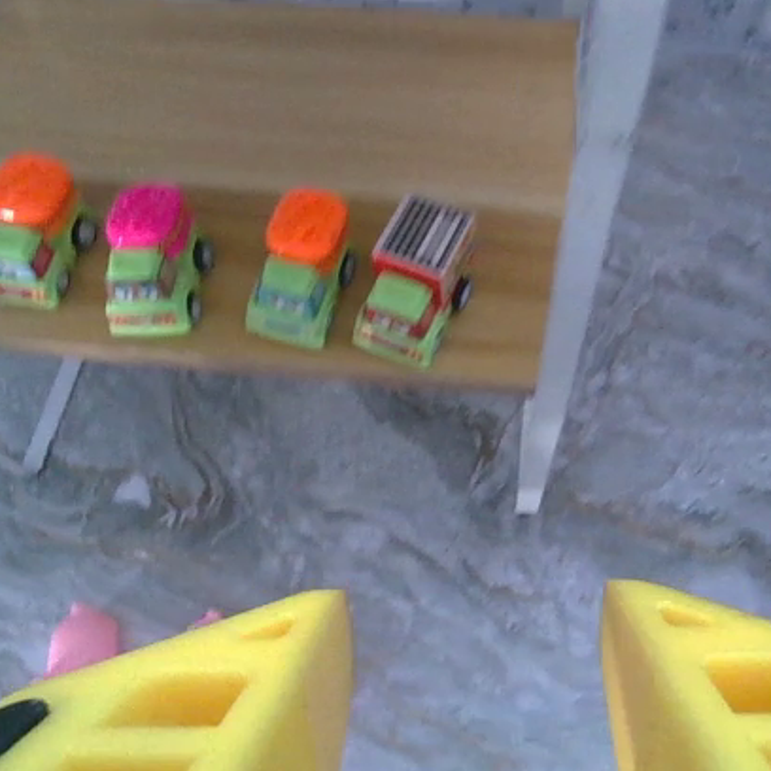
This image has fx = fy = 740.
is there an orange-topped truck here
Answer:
Yep
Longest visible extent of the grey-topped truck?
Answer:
5.5cm
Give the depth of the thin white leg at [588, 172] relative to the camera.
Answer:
16.1cm
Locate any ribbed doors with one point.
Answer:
No ribbed doors in view, so I can't say.
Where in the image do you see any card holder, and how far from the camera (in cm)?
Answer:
I don't see the card holder anywhere in the frame.
